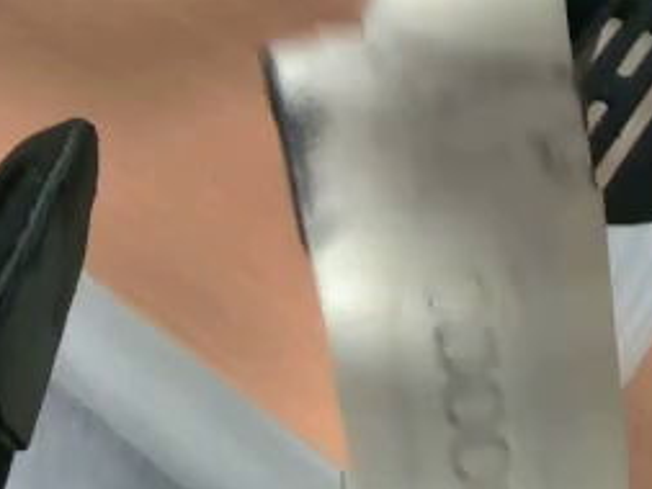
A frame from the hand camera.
How far does the spot at pixel (289, 397) sit from the spot at pixel (256, 397) (millimetres)?
around 18 mm
How far does the spot at pixel (292, 425) sit from the spot at pixel (21, 24) (millimetres)?
around 405 mm
How far does the spot at pixel (119, 6) sit from the spot at pixel (101, 14) (millimetres)?
around 16 mm
If I'm looking through this camera, how far away is the spot at pixel (21, 24) (millimetres)?
around 663 mm
At what distance from the camera does the spot at pixel (210, 19) appear (millimetres)?
around 661 mm
Could you figure out which of the spot at pixel (101, 14) and the spot at pixel (292, 425) is farther away?
the spot at pixel (101, 14)
Tell me which of the spot at pixel (289, 397) and the spot at pixel (119, 6) sits nearer to the lens.
the spot at pixel (289, 397)
From the camera, how far is the spot at pixel (256, 397) (millimetres)?
around 471 mm
